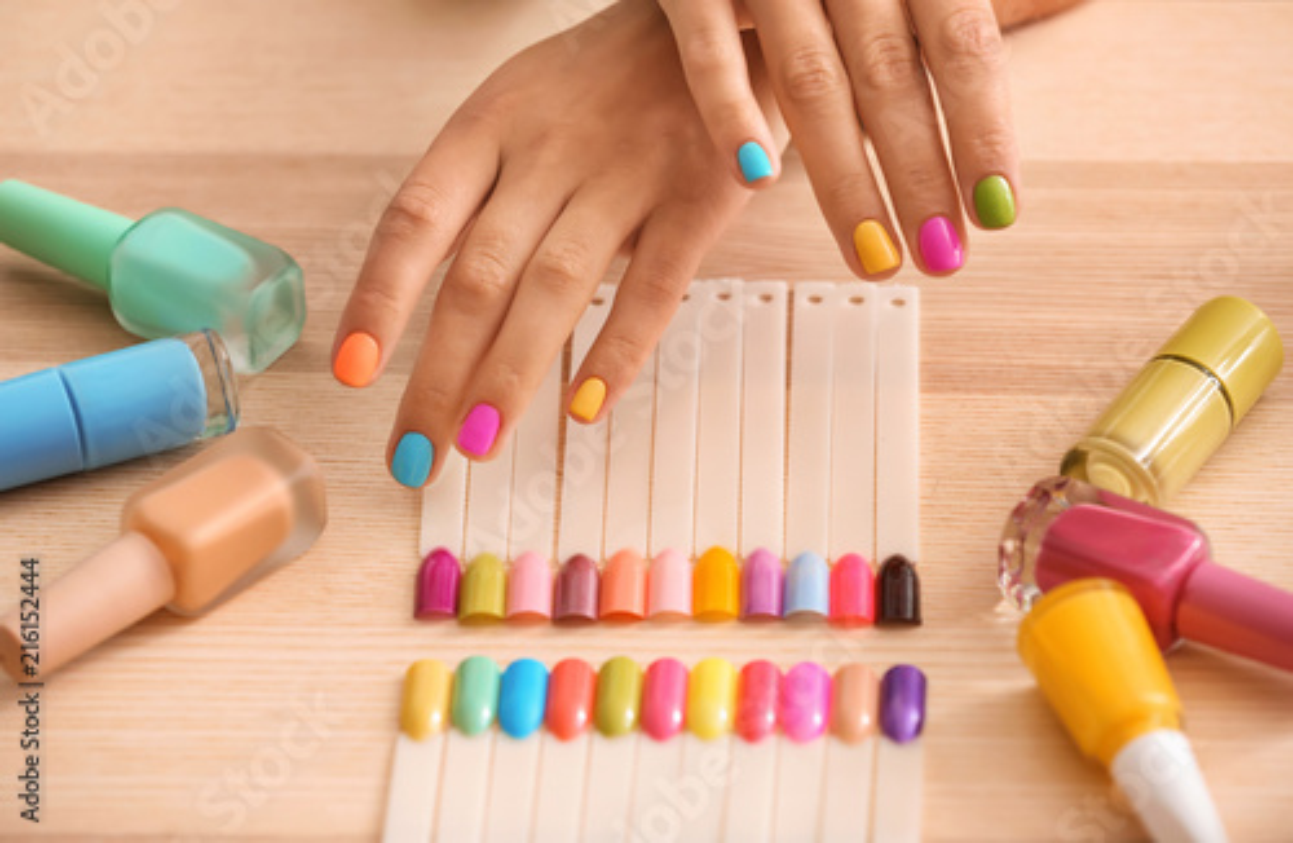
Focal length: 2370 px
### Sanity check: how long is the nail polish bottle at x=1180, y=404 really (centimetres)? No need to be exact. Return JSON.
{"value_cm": 6}

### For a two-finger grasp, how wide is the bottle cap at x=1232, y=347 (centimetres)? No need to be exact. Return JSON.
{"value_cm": 3}

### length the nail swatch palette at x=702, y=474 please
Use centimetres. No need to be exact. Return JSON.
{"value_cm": 14}

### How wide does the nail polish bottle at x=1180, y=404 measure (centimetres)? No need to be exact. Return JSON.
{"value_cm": 3}

